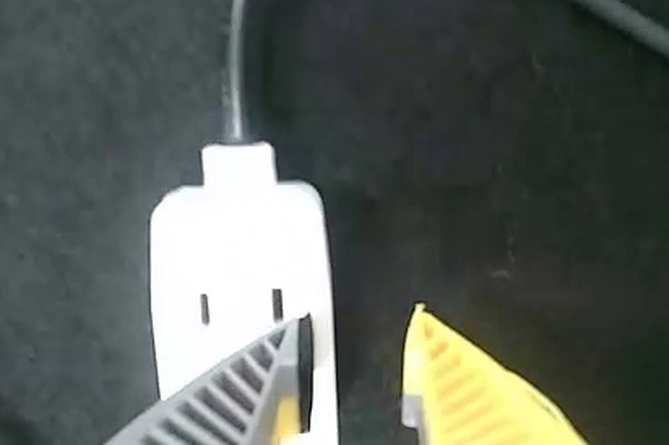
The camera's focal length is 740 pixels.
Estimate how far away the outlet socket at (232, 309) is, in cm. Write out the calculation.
True size ≈ 3.0 cm
Endpoints: (152, 314), (332, 304)
Apparent size = √((332 - 152)² + (314 - 304)²) = 180 px
Depth = focal length · true size / apparent size = 740 · 3.0 / 180 = 12.3 cm
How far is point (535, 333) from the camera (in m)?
0.13
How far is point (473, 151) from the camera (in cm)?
12.5
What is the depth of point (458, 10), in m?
0.12
